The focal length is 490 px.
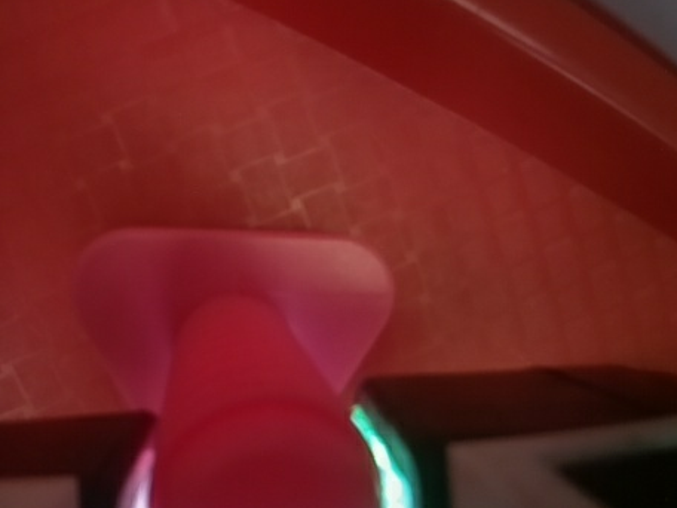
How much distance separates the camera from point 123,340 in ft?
0.23

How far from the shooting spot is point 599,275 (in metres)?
0.09

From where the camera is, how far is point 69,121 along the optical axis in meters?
0.07

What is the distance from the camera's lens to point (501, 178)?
86 millimetres

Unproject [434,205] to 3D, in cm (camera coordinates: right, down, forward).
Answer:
(1.5, -0.8, 8.3)

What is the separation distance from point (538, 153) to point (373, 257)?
3.3cm

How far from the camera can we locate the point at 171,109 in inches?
2.74

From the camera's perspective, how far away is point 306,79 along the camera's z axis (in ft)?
0.24

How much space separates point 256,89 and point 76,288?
0.04m

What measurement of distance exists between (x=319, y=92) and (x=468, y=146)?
0.03 m

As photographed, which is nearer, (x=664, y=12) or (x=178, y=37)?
(x=178, y=37)

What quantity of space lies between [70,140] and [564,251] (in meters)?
0.08

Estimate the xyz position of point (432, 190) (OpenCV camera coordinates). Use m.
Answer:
(0.015, -0.010, 0.082)

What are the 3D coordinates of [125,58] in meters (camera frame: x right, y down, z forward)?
(-0.030, -0.028, 0.067)

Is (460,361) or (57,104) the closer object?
(57,104)

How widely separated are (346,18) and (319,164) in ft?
0.07

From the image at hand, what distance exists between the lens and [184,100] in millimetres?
70

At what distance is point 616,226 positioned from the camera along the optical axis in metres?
0.09

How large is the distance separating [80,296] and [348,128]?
4.8cm

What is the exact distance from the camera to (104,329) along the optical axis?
0.228ft
